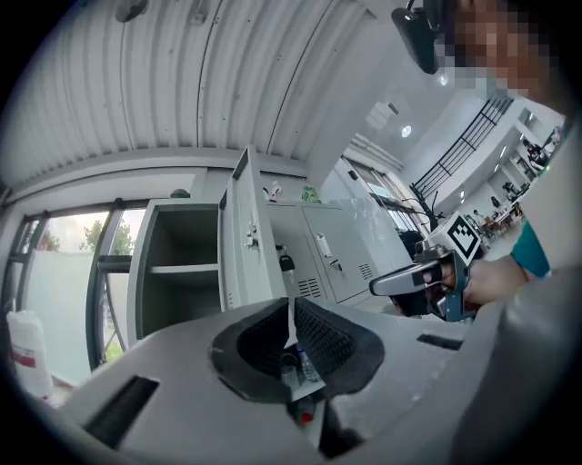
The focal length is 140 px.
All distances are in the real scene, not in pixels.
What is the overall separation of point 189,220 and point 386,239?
1.032 meters

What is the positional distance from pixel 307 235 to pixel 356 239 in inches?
10.49

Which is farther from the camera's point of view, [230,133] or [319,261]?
[230,133]

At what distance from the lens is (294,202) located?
607mm

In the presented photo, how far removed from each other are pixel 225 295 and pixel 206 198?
0.939 metres

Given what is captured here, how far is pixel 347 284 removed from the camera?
0.467 metres

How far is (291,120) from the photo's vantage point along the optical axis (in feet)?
3.793

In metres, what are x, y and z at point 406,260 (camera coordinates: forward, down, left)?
(0.714, 0.196, -0.722)

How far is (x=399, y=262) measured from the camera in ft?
2.214

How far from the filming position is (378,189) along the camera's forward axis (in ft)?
11.060

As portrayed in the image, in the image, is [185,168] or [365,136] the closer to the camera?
[185,168]

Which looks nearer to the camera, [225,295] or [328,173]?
[225,295]

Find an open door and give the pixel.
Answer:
(238, 239)

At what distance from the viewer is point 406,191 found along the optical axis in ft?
13.813

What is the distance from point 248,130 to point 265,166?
0.409 m

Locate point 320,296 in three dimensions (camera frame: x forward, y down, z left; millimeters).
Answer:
(407, 215, -89)

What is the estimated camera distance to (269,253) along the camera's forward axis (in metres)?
0.165

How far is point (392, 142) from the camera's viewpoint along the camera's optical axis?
387.7 cm
